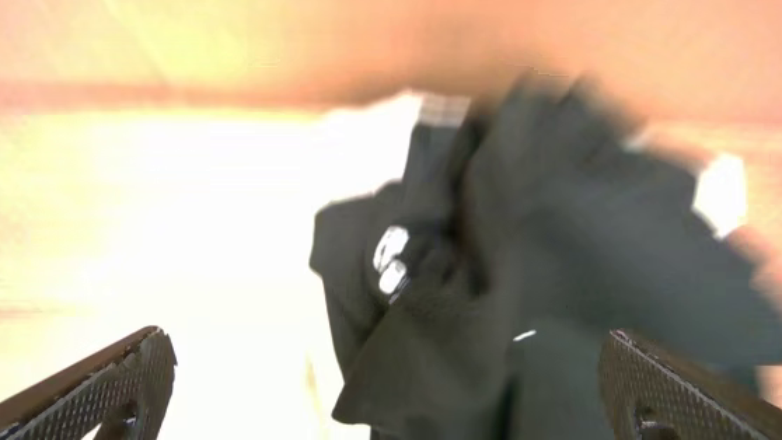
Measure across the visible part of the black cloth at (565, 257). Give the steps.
True size: about 23.1 cm
Endpoints: (332, 339), (692, 214)
Apparent size = sqrt((692 - 332)^2 + (339 - 214)^2) = 381 px
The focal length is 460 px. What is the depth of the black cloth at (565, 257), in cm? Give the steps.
Depth = focal length * true size / apparent size = 460 * 23.1 / 381 = 27.9 cm
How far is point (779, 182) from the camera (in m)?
0.420
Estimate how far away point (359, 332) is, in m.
0.286
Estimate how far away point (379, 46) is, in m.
0.312
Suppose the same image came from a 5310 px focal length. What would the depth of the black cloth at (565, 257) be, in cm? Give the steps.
Depth = focal length * true size / apparent size = 5310 * 23.1 / 381 = 321.9 cm
